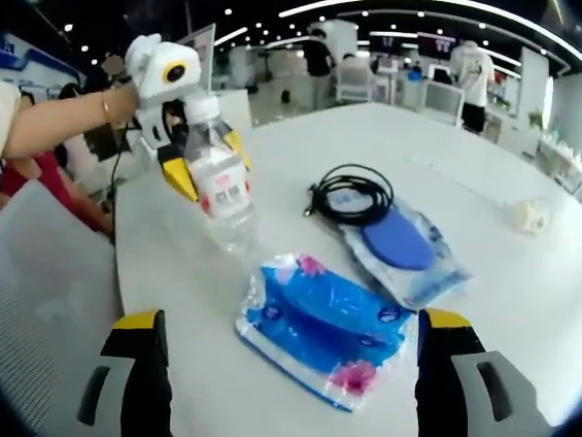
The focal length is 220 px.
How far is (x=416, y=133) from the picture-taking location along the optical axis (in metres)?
0.581

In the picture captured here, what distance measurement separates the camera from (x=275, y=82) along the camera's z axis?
4.236 m

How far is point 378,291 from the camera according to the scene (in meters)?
0.199

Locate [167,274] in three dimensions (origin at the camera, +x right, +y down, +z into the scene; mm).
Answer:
(-151, 69, 230)

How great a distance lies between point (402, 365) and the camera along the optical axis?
137 mm

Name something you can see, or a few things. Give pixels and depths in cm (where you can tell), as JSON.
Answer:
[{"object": "coiled black cable", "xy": [354, 196]}, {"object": "white counter", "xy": [473, 201], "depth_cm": 29.9}]

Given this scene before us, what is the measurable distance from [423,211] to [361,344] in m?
0.239

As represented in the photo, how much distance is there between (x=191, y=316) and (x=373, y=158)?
0.438 meters

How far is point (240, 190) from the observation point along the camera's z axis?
202mm

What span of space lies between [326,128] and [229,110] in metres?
1.546

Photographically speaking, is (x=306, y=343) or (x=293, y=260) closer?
(x=306, y=343)

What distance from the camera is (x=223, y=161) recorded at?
0.182m

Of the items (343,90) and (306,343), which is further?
(343,90)

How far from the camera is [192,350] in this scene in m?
0.160

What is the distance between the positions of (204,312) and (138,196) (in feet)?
1.118

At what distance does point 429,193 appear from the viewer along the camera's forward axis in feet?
1.064

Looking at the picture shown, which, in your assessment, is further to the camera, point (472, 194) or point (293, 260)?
point (472, 194)

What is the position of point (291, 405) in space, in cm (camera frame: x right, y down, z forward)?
(0.0, 14.6, 12.3)
